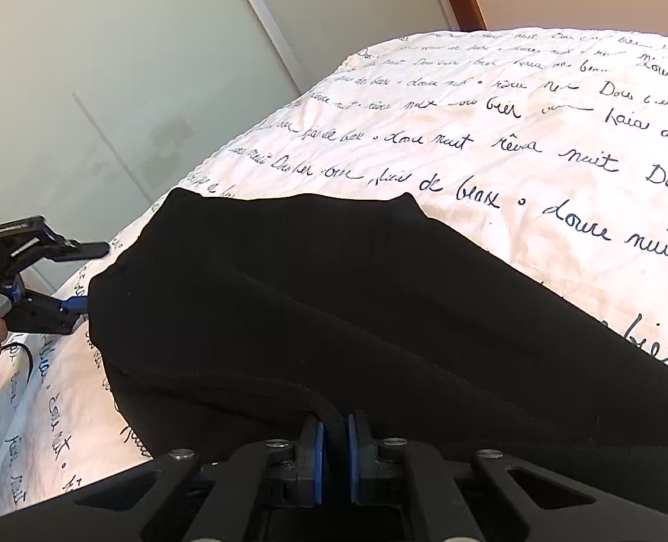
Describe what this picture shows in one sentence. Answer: A gripper at the bottom of the view pinches a piece of dark fabric lying on bedding printed with handwriting, while another gripper is at the fabric's left edge.
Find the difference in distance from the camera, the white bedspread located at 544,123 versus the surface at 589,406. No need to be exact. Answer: Something like 186 millimetres.
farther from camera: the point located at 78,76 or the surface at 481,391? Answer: Looks like the point located at 78,76.
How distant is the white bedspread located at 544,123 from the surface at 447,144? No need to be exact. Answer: ~86 millimetres
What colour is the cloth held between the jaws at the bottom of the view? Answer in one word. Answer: Black
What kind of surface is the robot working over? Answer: It is working over what looks like a bed with a cover that has cursive writing printed on it.
